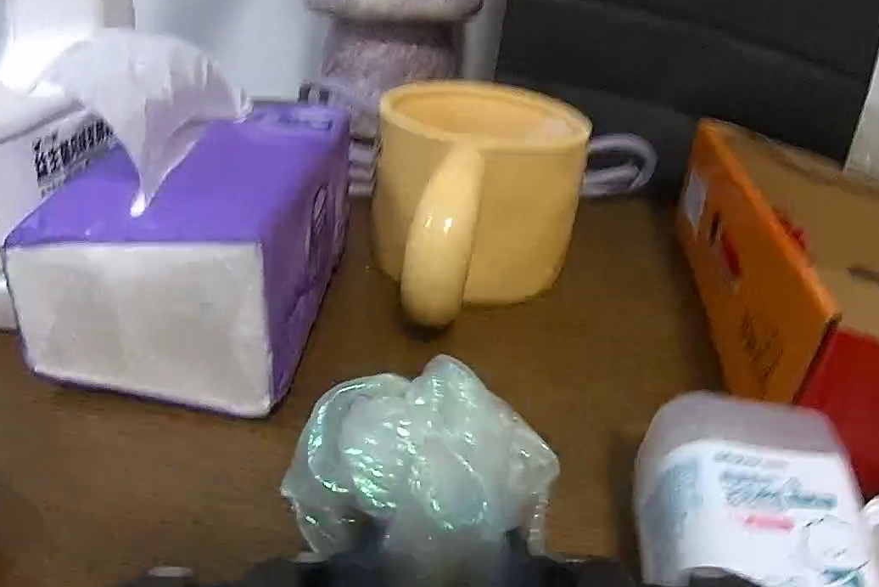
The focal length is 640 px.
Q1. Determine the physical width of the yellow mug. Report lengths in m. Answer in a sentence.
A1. That'd be about 0.090 m.

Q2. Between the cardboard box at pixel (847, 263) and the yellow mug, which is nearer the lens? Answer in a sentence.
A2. That's the yellow mug.

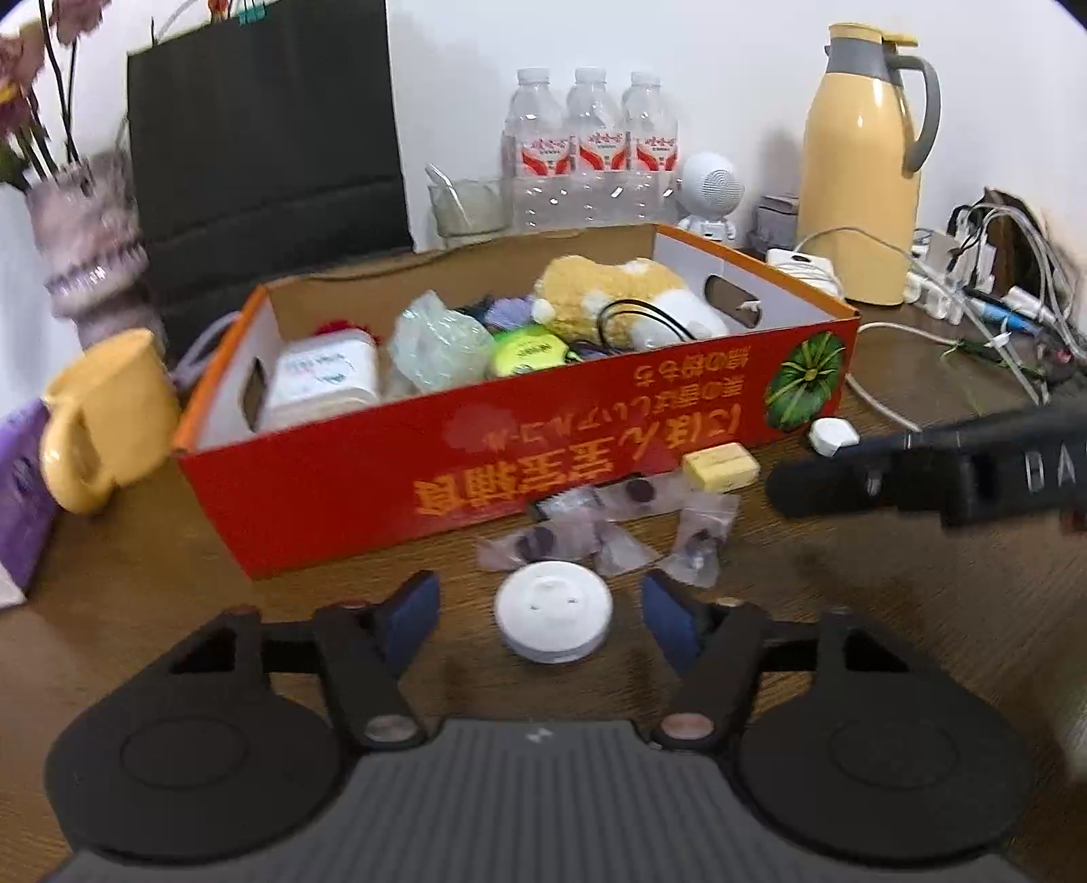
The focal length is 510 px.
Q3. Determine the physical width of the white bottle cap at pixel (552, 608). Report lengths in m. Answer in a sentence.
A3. That'd be about 0.041 m.

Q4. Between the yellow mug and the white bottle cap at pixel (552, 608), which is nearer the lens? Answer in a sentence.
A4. That's the white bottle cap.

